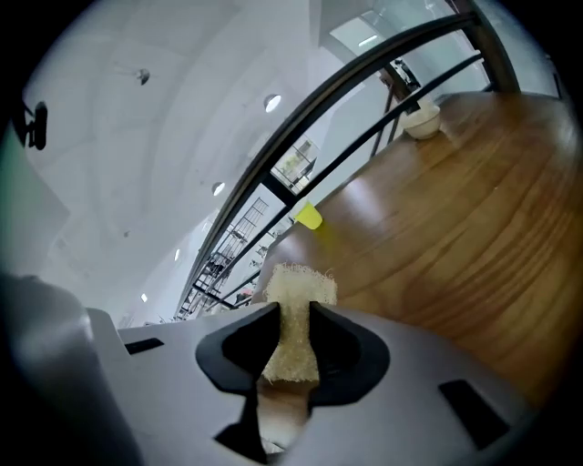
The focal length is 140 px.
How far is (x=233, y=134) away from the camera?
3311 mm

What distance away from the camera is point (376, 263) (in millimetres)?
187

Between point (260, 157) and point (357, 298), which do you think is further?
point (260, 157)

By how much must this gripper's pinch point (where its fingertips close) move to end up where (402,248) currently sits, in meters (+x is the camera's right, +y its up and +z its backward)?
(0.162, 0.037, -0.060)

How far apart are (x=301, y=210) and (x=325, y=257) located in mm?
141

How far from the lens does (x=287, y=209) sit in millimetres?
610

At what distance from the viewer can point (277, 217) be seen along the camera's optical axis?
64.4cm

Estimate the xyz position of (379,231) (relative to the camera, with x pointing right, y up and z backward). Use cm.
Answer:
(14.9, 1.0, -21.6)

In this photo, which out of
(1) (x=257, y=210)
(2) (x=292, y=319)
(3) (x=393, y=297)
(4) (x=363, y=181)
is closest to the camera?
(2) (x=292, y=319)

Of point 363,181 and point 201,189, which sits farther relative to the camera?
point 201,189

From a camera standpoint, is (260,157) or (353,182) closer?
(353,182)

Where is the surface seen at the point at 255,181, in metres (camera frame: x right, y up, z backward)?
(-0.157, 0.230, -0.531)

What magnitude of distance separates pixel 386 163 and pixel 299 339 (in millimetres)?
426

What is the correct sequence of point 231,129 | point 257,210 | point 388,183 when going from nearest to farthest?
1. point 388,183
2. point 231,129
3. point 257,210

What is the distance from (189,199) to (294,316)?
4958 millimetres

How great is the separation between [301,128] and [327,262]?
450mm

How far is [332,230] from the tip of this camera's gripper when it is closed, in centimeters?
25.0

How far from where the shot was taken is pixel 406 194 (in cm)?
20.5

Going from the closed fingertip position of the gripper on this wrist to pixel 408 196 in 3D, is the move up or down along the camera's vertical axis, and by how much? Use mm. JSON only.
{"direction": "up", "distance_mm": 128}

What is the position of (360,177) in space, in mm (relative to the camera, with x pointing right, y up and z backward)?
(197, 177, -365)

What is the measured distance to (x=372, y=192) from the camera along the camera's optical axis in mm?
289

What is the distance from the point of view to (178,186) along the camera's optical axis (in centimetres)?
297.6

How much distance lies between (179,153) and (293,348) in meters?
4.100

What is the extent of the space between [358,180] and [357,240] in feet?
0.727

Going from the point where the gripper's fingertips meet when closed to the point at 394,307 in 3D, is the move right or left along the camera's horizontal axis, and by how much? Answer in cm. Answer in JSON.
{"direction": "right", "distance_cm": 12.8}

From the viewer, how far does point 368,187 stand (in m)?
0.309

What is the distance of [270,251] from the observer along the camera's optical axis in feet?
1.838
